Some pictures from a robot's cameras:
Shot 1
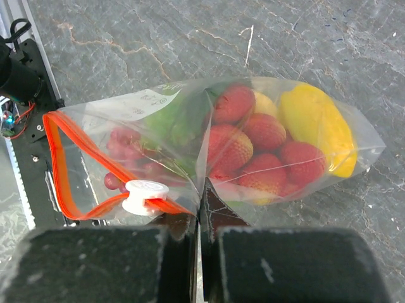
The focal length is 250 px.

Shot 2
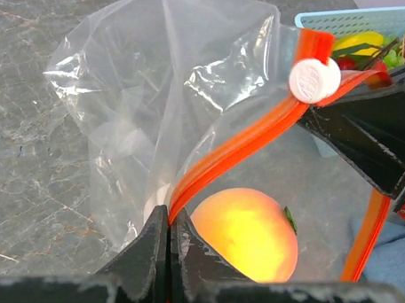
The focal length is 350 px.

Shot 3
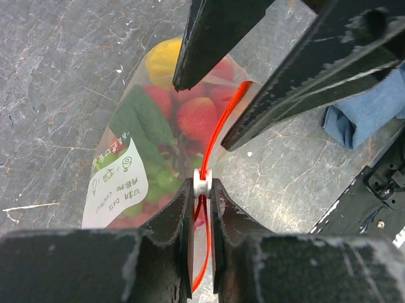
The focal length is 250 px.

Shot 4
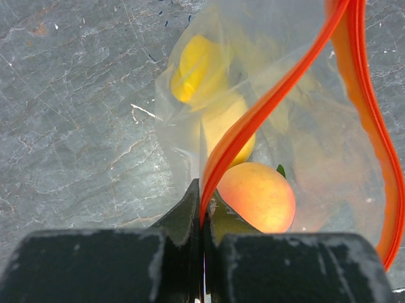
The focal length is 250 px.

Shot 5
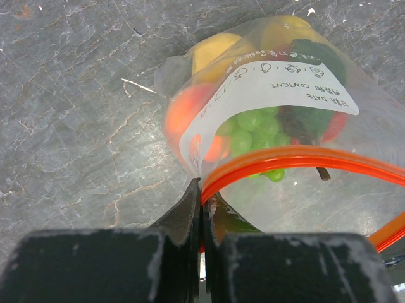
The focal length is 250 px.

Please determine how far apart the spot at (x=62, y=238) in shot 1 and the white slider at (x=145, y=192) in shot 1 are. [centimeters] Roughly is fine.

about 5 cm

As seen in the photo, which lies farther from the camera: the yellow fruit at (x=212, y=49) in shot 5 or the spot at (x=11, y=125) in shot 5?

the spot at (x=11, y=125) in shot 5

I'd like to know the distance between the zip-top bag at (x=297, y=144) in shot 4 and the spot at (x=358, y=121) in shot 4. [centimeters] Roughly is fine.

about 8 cm

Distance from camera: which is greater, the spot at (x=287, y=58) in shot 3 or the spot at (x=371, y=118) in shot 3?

the spot at (x=371, y=118) in shot 3

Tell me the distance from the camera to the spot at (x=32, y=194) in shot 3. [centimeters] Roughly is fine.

about 33 cm

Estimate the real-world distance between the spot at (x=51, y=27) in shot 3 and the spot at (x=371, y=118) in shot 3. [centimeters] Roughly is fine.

about 46 cm

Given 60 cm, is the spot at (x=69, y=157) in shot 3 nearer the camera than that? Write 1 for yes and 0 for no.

1

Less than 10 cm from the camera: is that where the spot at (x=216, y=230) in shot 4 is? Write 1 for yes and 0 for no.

1

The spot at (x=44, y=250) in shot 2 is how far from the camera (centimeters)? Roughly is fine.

about 36 cm

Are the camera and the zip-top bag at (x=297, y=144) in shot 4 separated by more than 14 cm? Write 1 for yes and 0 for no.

1

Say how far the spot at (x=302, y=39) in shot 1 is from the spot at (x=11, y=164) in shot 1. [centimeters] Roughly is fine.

about 51 cm

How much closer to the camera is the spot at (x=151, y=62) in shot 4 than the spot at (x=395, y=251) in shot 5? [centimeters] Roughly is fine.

11 cm

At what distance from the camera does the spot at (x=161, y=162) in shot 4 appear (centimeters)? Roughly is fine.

about 32 cm

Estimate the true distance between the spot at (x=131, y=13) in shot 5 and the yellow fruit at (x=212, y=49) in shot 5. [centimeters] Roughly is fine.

about 12 cm

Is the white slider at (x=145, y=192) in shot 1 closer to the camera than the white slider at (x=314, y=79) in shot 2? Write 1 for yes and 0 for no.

1

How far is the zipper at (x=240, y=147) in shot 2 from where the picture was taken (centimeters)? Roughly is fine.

about 13 cm

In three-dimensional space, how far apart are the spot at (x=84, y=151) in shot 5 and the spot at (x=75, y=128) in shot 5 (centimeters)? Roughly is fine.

about 3 cm

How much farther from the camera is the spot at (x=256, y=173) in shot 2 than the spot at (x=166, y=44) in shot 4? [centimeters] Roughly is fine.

20 cm

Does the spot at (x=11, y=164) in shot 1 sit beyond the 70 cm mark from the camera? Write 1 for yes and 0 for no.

0

